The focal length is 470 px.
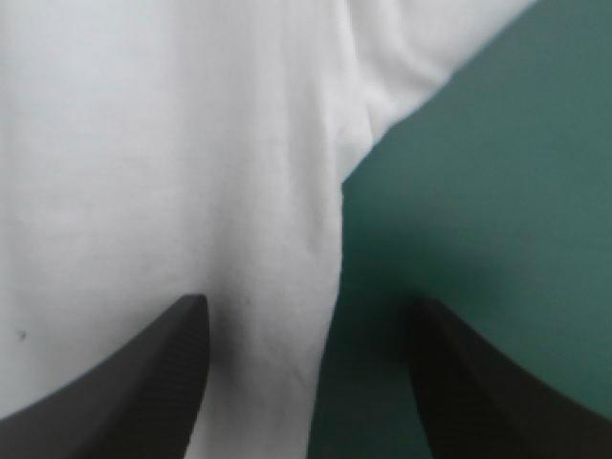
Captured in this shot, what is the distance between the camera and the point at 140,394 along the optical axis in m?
0.077

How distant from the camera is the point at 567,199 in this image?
11.8 centimetres

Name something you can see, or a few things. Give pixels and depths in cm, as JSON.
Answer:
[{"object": "T-shirt", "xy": [144, 144], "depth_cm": 11.6}]

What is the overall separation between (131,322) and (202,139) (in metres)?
0.051

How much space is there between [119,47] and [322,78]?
0.049m

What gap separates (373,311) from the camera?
0.407 ft

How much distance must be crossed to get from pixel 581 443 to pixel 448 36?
0.283 feet

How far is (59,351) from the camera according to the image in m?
0.125

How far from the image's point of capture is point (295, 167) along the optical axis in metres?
0.117

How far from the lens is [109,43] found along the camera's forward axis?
0.112 meters

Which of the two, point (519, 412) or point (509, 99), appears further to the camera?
point (509, 99)

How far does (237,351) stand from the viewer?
12.5 cm

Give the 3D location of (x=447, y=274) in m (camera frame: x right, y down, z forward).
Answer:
(0.036, 0.017, 0.122)

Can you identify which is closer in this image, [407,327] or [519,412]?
[519,412]

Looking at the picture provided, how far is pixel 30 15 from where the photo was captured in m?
0.111

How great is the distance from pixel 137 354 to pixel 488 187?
0.088 meters

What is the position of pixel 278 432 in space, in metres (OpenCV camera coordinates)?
(-0.007, 0.061, 0.129)
